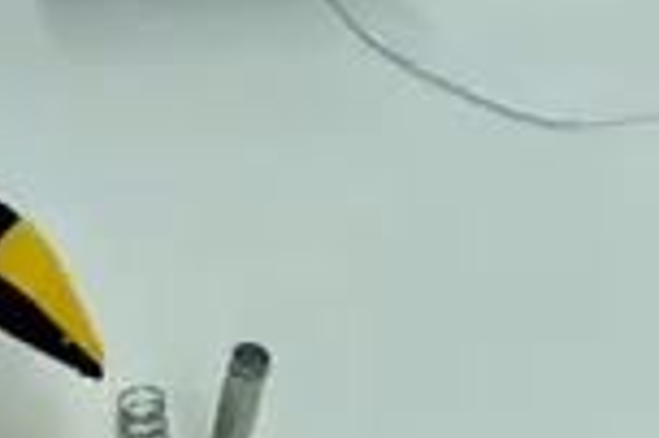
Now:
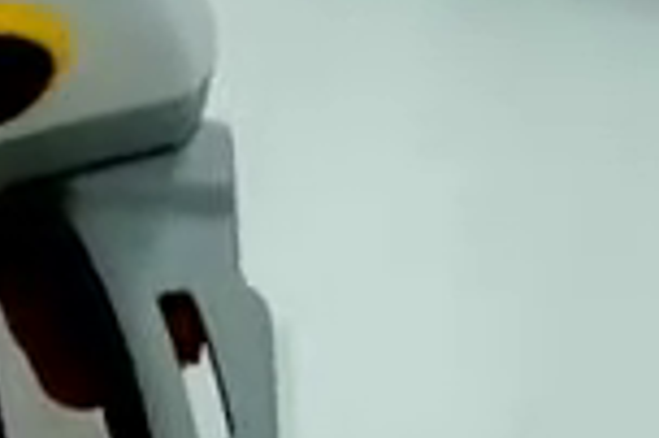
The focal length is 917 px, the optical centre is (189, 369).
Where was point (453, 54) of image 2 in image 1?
[66, 81]
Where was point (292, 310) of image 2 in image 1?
out of view
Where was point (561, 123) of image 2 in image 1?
[164, 108]
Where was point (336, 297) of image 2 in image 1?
out of view
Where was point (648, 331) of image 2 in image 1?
[262, 238]
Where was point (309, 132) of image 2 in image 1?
out of view
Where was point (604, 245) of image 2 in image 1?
[213, 186]
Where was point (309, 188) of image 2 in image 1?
out of view
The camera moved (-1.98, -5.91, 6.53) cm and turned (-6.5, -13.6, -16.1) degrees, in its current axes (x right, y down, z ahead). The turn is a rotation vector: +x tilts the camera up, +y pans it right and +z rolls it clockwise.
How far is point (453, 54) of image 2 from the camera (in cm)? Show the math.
Same point in image 1: (66, 81)
Lens distortion: too large to triangulate
Depth ≈ 34.8 cm
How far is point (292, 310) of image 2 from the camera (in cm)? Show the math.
Same point in image 1: out of view, so can't triangulate
Depth ≈ 27.1 cm
